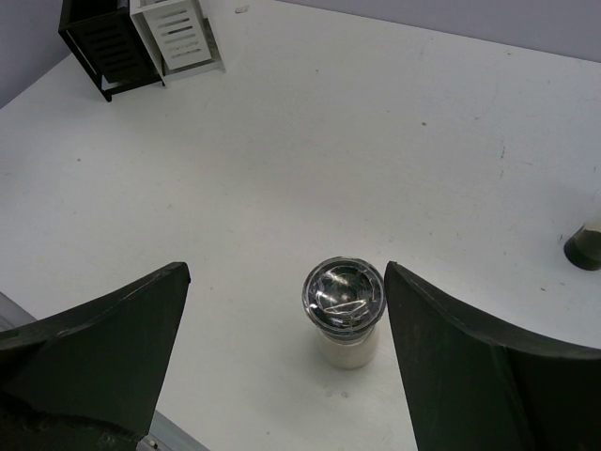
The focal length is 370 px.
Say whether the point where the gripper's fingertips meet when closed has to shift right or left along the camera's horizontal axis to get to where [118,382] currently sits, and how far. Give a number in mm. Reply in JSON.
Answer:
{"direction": "left", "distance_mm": 41}

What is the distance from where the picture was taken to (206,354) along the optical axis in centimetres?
39.5

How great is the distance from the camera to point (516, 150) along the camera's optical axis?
48.0 cm

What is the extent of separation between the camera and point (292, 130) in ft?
1.80

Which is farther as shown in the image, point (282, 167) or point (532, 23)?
point (532, 23)

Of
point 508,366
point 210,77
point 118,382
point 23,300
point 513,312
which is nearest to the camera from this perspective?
point 508,366

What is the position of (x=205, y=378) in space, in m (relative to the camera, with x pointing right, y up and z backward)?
(-0.100, -0.153, -0.383)

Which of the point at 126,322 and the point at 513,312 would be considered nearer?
the point at 126,322

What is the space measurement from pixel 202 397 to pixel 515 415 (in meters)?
0.37

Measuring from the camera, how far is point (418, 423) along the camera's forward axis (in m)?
0.11

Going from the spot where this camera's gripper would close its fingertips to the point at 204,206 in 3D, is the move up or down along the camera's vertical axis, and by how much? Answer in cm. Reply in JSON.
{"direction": "up", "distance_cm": 5.0}

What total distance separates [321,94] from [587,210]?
39.1 cm

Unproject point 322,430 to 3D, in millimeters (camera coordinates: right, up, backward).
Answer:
(21, -188, -344)

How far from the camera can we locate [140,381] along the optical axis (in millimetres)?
107

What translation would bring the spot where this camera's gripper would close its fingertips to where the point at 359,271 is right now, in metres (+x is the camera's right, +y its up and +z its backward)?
(0.051, -0.014, -0.132)

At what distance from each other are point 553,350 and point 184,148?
561mm

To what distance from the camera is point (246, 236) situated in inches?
18.30

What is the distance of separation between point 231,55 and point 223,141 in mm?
214

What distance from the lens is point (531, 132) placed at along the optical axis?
1.613 ft

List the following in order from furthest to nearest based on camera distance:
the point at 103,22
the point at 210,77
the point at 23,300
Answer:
1. the point at 210,77
2. the point at 103,22
3. the point at 23,300

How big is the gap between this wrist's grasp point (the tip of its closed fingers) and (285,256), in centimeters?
29.4

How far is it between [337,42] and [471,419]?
68.0 cm

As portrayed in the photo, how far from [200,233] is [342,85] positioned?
32.5 cm

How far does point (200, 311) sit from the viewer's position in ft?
1.38

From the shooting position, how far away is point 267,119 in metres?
0.57

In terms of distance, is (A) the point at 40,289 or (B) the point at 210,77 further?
(B) the point at 210,77

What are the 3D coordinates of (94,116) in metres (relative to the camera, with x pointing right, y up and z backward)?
(-0.355, 0.197, -0.627)
